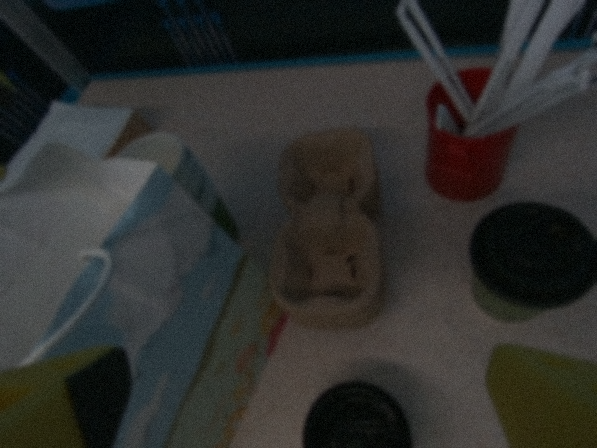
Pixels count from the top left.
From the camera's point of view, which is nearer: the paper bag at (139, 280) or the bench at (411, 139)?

the paper bag

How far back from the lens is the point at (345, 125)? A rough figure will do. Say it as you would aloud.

fifty-five centimetres

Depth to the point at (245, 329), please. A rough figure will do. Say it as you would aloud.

thirty-four centimetres

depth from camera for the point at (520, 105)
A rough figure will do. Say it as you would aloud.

thirty centimetres

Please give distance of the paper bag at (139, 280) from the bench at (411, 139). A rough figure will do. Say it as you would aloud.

forty-one centimetres

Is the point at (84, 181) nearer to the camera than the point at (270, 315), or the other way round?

the point at (84, 181)

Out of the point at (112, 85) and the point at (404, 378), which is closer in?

the point at (404, 378)

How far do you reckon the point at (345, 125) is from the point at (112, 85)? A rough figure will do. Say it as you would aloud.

fifty-seven centimetres

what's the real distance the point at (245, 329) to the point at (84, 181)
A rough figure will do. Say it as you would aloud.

nineteen centimetres

